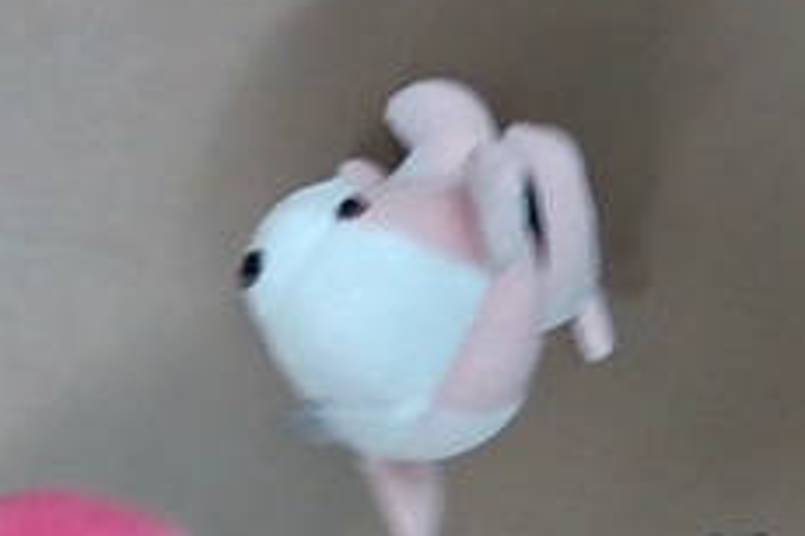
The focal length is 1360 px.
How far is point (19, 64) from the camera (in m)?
0.626
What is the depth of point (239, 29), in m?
0.610
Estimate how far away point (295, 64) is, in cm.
61.3
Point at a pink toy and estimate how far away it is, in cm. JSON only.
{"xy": [407, 292], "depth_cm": 47.9}
